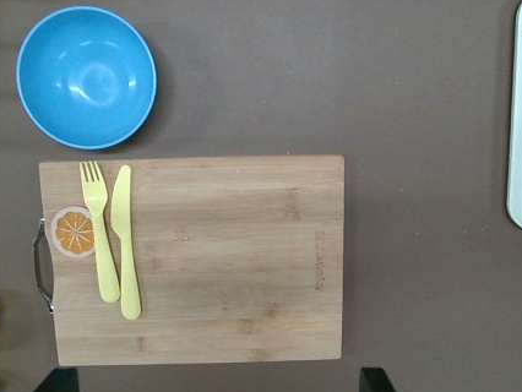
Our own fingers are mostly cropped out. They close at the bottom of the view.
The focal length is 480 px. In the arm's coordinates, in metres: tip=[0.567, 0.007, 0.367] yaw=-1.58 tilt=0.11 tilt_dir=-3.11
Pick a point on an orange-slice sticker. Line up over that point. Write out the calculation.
Orange-slice sticker: pixel (70, 227)
Going straight down, the gripper lands at: (239, 189)
Error right in the picture ≈ -0.187 m
Error up in the picture ≈ -0.037 m
Picture right, in the arm's axes = (cos(yaw), sin(yaw)) = (cos(-1.58), sin(-1.58)) = (-0.009, -1.000)
Picture up, in the arm's axes = (-sin(yaw), cos(yaw)) = (1.000, -0.009)
Move = error right × picture right + error up × picture up = -0.187 × (-0.009, -1.000) + (-0.037) × (1.000, -0.009) = (-0.035, 0.187) m
New position = tip + move = (0.567, 0.007) + (-0.035, 0.187) = (0.532, 0.194) m
Length of the move = √((-0.035)² + 0.187²) = 0.190 m
Lined up to begin with (within 0.02 m)? 0.190 ≥ 0.02, so no
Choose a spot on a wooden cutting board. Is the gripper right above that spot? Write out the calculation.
Wooden cutting board: pixel (239, 241)
Going straight down, the gripper lands at: (239, 189)
Error right in the picture ≈ -0.001 m
Error up in the picture ≈ -0.058 m
Picture right, in the arm's axes = (cos(yaw), sin(yaw)) = (cos(-1.58), sin(-1.58)) = (-0.009, -1.000)
Picture up, in the arm's axes = (-sin(yaw), cos(yaw)) = (1.000, -0.009)
Move = error right × picture right + error up × picture up = -0.001 × (-0.009, -1.000) + (-0.058) × (1.000, -0.009) = (-0.058, 0.002) m
New position = tip + move = (0.567, 0.007) + (-0.058, 0.002) = (0.509, 0.009) m
Length of the move = √((-0.058)² + 0.002²) = 0.058 m
Lined up (within 0.02 m)? 0.058 ≥ 0.02, so no
